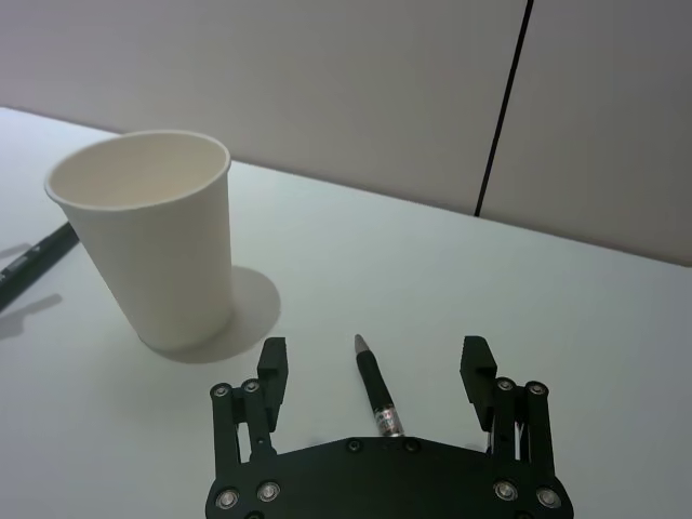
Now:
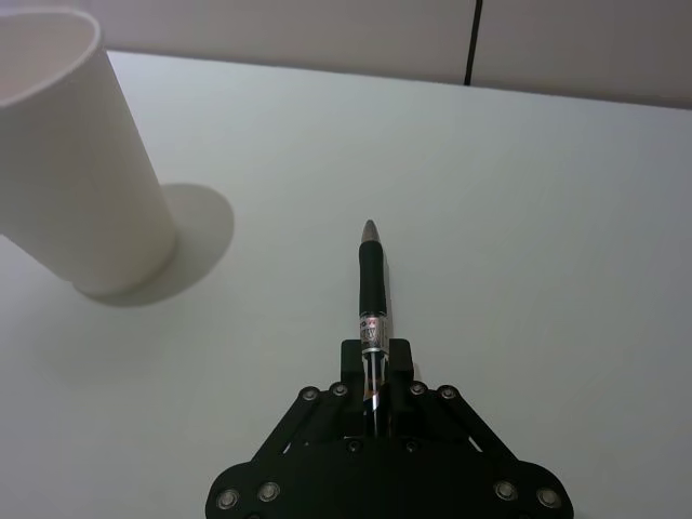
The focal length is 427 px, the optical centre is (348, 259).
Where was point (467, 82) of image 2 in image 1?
[477, 212]
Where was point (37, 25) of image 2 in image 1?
[175, 144]
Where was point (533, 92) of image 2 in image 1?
[530, 229]
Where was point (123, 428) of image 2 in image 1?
[176, 466]
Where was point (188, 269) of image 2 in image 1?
[239, 339]
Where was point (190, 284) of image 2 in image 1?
[240, 351]
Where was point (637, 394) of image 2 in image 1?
[609, 488]
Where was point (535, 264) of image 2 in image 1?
[528, 370]
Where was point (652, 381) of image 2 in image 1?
[622, 478]
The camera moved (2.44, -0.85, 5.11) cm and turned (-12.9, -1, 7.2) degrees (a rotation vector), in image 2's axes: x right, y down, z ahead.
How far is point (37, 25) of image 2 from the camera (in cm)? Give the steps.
Same point in image 1: (175, 144)
Lens distortion: small
With the camera's turn undone = (175, 144) rotated by (12.9, 1, -7.2) degrees = (149, 59)
Disparity in x = 149 - 37 = 112 px
Pixels from centre = 149 - 348 = -199 px
Depth = (focal length * move right - pixels from centre * move ahead) / disparity = (427 * 2.44 - (-199) * 5.11) / 112 = (1041.88 - (-1016.89)) / 112 = 2058.77 / 112 = 18.4 cm
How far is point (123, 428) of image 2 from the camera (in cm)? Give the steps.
Same point in image 1: (176, 466)
Lens distortion: small
With the camera's turn undone = (176, 466) rotated by (12.9, 1, -7.2) degrees = (217, 374)
Disparity in x = 217 - 123 = 94 px
Pixels from centre = 217 - 348 = -131 px
Depth = (focal length * move right - pixels from centre * move ahead) / disparity = (427 * 2.44 - (-131) * 5.11) / 94 = (1041.88 - (-669.41)) / 94 = 1711.29 / 94 = 18.2 cm
